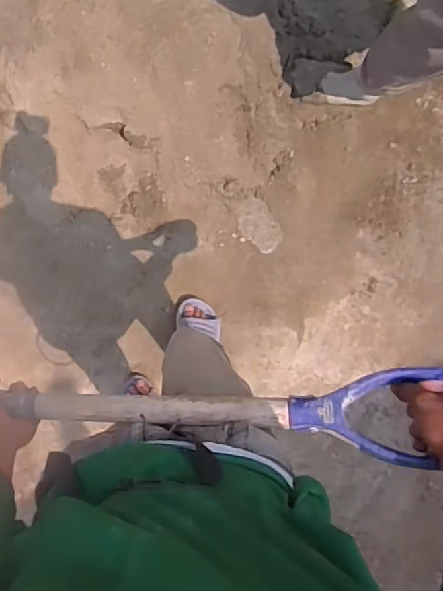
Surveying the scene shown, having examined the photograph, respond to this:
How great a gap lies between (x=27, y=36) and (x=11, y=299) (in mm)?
762

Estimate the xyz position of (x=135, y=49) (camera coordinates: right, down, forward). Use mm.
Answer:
(-222, -632, 1319)

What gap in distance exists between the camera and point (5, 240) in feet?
4.987

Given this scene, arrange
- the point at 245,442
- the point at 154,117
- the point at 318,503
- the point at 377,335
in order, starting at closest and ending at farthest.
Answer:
the point at 318,503 < the point at 245,442 < the point at 154,117 < the point at 377,335

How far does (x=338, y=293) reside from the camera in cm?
160.6

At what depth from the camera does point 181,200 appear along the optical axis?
1.567 metres

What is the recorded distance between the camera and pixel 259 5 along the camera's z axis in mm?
1442

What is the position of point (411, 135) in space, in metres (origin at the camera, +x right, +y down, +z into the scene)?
(0.510, -0.458, 1.634)

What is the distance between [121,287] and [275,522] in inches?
45.35

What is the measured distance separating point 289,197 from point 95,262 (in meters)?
0.598

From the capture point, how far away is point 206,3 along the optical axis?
4.576ft

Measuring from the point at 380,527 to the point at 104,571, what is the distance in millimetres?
1300

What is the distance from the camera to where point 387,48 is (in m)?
1.115

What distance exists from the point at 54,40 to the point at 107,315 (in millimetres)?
783

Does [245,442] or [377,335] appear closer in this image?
[245,442]

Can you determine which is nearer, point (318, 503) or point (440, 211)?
point (318, 503)

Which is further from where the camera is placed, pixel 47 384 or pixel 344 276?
pixel 344 276

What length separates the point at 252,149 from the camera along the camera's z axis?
158.6 cm

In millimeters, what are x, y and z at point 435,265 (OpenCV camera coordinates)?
(566, -93, 1648)

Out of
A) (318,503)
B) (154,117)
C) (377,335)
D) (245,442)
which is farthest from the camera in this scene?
(377,335)

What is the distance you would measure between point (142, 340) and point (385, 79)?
2.871ft

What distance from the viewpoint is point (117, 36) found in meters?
1.320

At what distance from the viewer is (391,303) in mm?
1622
